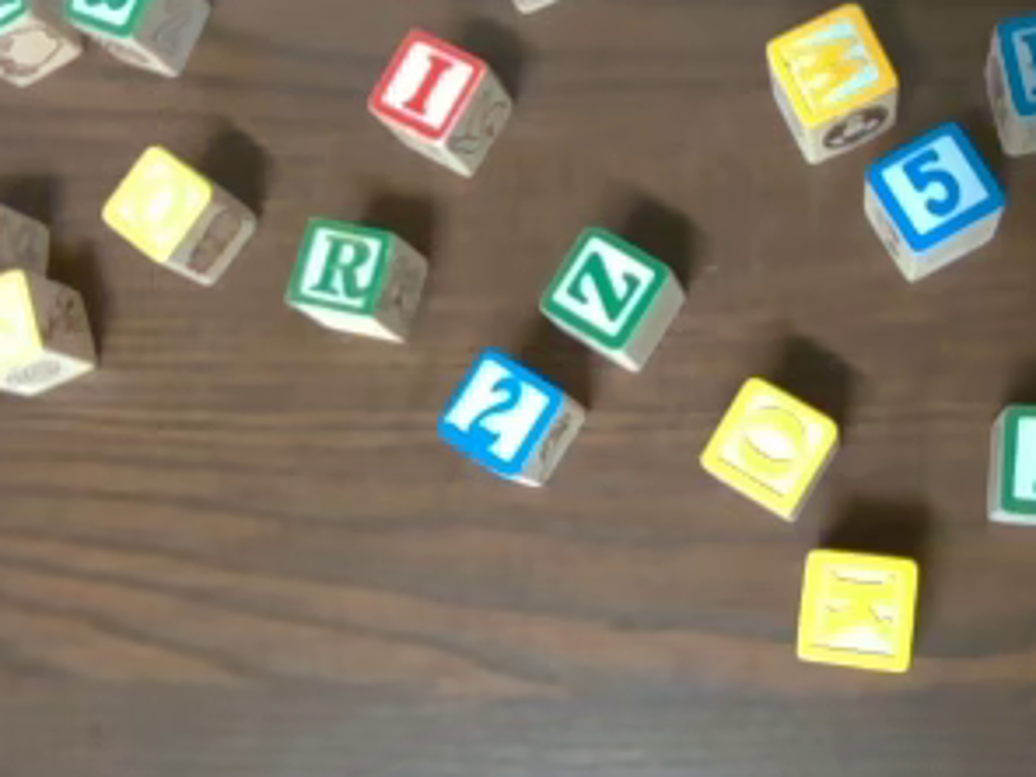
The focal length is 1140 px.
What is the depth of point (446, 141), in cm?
35.3
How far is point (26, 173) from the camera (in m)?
0.41
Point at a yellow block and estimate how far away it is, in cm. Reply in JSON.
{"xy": [859, 586], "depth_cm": 31.0}
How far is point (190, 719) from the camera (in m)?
0.37
